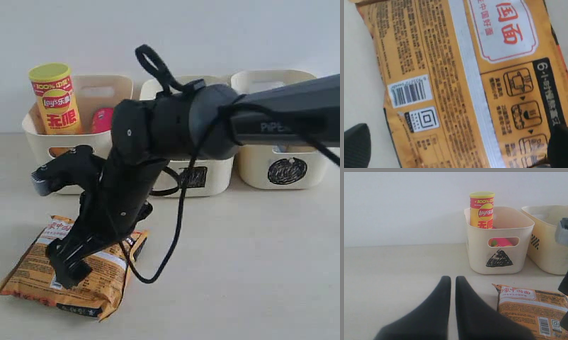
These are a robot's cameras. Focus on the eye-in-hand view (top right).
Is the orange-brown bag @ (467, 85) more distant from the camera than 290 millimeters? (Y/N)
N
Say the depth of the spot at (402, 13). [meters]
~0.151 meters
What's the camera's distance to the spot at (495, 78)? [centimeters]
~13.2 centimeters
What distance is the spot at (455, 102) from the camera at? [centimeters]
~13.6 centimeters
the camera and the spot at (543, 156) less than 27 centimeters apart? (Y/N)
Y
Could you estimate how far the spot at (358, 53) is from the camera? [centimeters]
~19.8 centimeters
